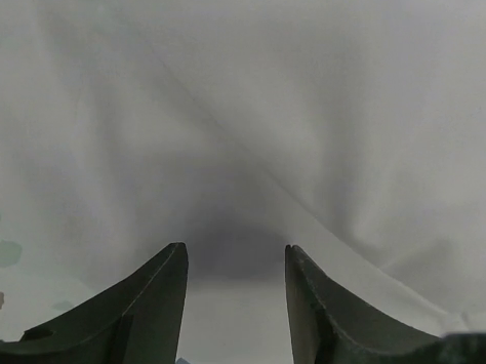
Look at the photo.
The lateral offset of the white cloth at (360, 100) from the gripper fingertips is 0.046 meters right.
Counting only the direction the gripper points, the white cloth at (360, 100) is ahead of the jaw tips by 0.040 meters.
